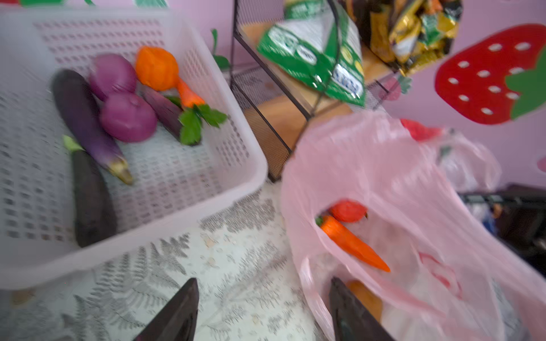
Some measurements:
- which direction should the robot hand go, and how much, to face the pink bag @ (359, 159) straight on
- right 8.8 cm, up 2.5 cm
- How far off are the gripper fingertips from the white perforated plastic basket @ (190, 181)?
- 25.6 cm
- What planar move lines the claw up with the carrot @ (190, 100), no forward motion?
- left 11.4 cm, up 5.7 cm
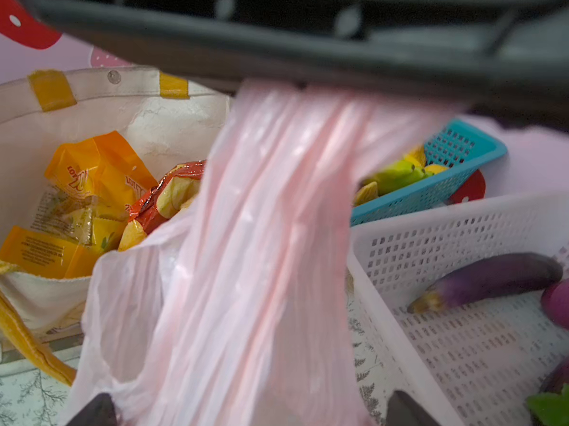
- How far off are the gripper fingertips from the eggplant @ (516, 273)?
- 44.2 cm
